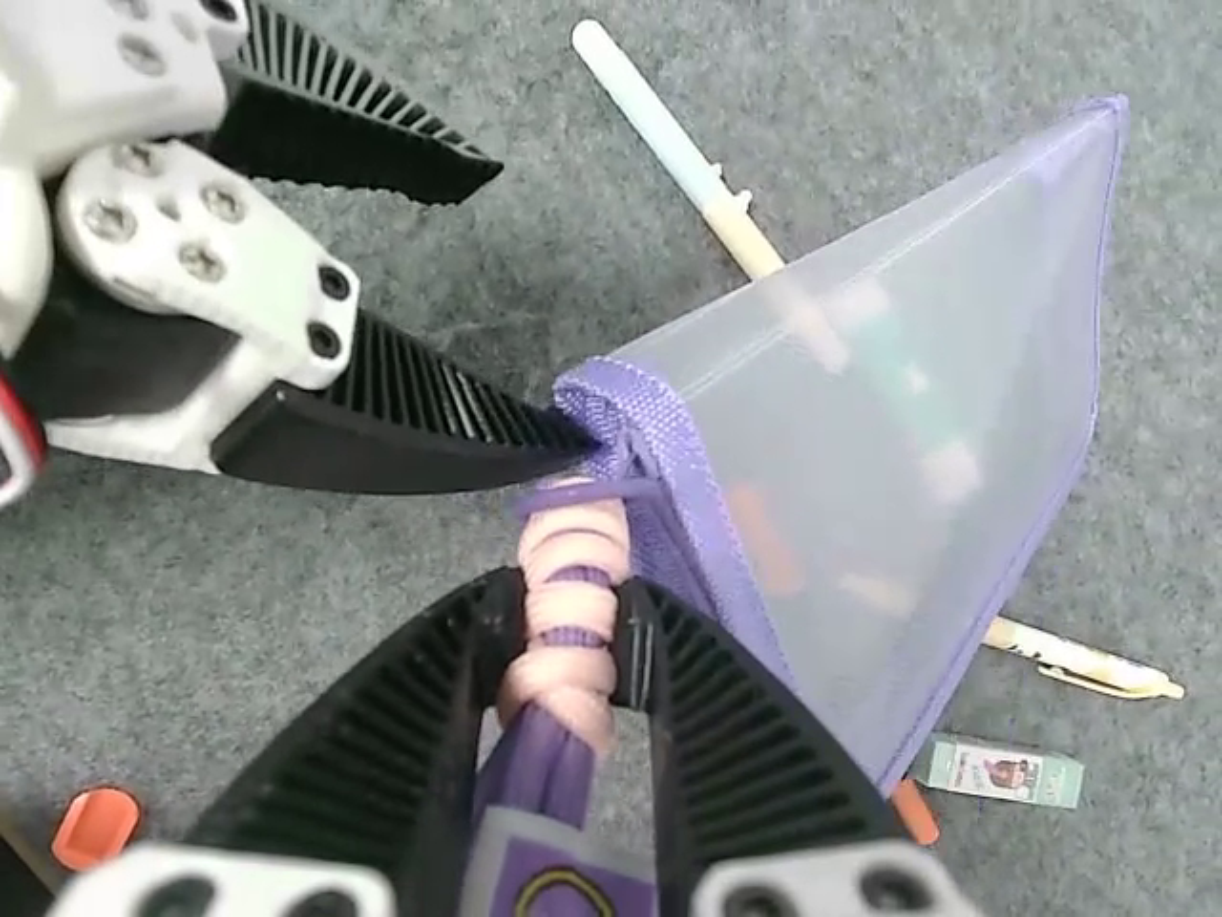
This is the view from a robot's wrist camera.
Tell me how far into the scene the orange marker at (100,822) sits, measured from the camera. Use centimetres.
24.2 centimetres
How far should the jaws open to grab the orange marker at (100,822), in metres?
0.018 metres
